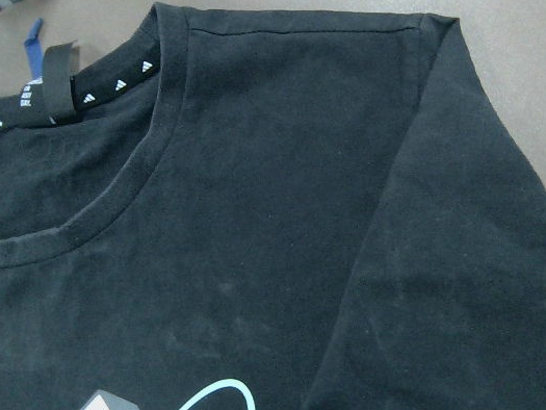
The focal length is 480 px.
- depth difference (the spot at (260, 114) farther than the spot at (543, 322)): 6.8 cm
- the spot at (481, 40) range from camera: 24.6 cm
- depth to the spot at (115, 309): 24.9 cm
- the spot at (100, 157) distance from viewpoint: 26.9 cm
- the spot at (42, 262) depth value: 26.0 cm
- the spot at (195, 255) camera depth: 24.7 cm
